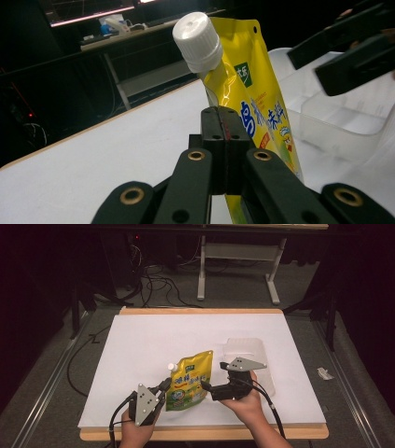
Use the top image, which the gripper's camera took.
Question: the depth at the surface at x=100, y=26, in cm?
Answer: 137 cm

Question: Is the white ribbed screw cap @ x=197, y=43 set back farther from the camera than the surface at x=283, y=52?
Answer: No

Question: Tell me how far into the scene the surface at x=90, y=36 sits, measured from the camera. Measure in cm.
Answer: 138 cm

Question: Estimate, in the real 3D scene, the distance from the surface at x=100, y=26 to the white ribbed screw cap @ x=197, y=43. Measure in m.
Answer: 1.53 m

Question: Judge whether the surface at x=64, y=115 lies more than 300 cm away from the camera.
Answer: No

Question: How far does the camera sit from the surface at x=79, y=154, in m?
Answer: 0.40 m

